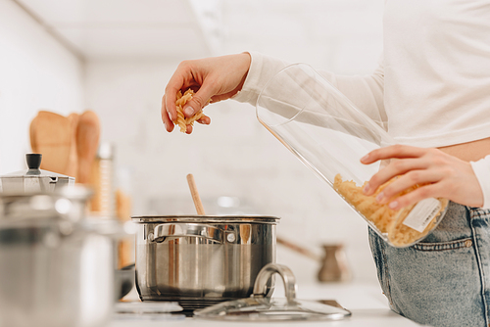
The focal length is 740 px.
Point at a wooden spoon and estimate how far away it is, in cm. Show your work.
Position in the image: (86, 144)
Endpoints: (82, 183), (90, 111)
Apparent size = √((90 - 82)² + (183 - 111)²) = 72 px
Real size ≈ 15.0 cm
Depth = focal length · real size / apparent size = 740 · 15.0 / 72 = 154.2 cm
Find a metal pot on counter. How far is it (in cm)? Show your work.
Position in the image: (201, 256)
Endpoints: (136, 264), (273, 249)
Apparent size = √((273 - 136)² + (264 - 249)²) = 138 px
Real size ≈ 18.1 cm
Depth = focal length · real size / apparent size = 740 · 18.1 / 138 = 97.1 cm
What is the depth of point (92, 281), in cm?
74.1
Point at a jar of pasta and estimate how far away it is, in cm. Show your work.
Position in the image: (340, 148)
Endpoints: (273, 77), (422, 238)
Apparent size = √((422 - 273)² + (238 - 77)²) = 219 px
Real size ≈ 29.1 cm
Depth = focal length · real size / apparent size = 740 · 29.1 / 219 = 98.3 cm
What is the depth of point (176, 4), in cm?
171.9
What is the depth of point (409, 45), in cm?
115.3
